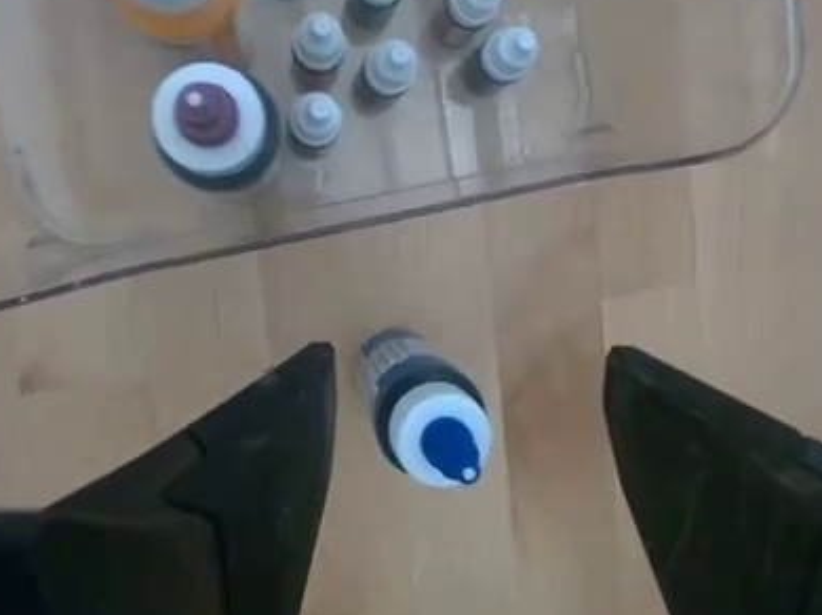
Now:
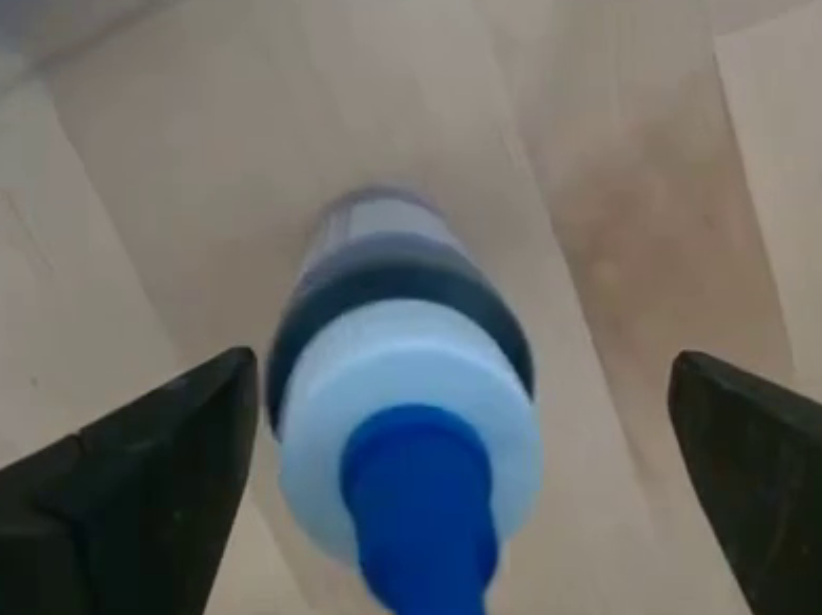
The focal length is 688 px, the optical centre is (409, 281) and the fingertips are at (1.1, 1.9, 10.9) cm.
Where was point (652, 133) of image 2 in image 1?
[561, 339]
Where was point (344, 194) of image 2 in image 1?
[387, 330]
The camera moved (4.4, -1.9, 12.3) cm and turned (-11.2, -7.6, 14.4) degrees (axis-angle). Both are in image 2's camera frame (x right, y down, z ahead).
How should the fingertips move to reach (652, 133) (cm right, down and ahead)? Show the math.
In image 1: (561, 339)
Lens distortion: small, but the point shifts too little to triangulate reliably
Depth by eye ≈ 16.1 cm
Right of the camera = (x − centre x) × depth ÷ focal length = (652 − 409) × 16.1 ÷ 688 = 5.7 cm
Down from the camera = (y − centre y) × depth ÷ focal length = (133 − 281) × 16.1 ÷ 688 = -3.5 cm
From the fingertips = (right, down, depth) − fingertips = (5.7, -3.5, 16.1) − (1.1, 1.9, 10.9) = (4.6, -5.4, 5.2) cm
Between the fingers? no
